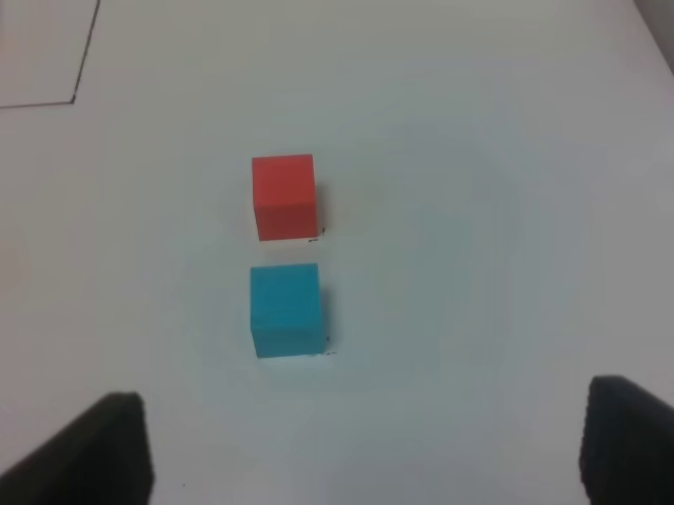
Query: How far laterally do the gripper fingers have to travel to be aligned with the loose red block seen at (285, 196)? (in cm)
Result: Left 3.5 cm
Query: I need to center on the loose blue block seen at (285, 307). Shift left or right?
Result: Left
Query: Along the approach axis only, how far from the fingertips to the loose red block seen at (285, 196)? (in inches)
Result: 11.3 in
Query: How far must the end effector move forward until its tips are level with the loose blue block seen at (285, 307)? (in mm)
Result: 221 mm
